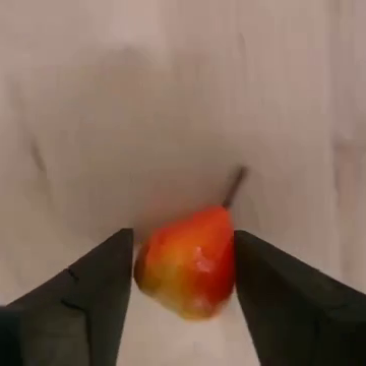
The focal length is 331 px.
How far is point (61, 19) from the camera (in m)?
0.092
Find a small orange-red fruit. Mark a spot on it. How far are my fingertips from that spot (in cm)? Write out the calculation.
Where the fingertips would meet: at (190, 241), depth ≈ 10.9 cm
Small orange-red fruit: at (186, 273), depth ≈ 9.3 cm
Ahead = object depth - fingertip depth = 9.3 - 10.9 = -1.6 cm
Right of the fingertips ≈ -0.3 cm
Down from the fingertips ≈ 0.6 cm
Total distance = sqrt(ahead^2 + right^2 + down^2) = sqrt((-1.6)^2 + (-0.3)^2 + 0.6^2) = 1.7 cm
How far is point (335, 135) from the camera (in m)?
0.103
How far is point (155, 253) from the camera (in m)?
0.097
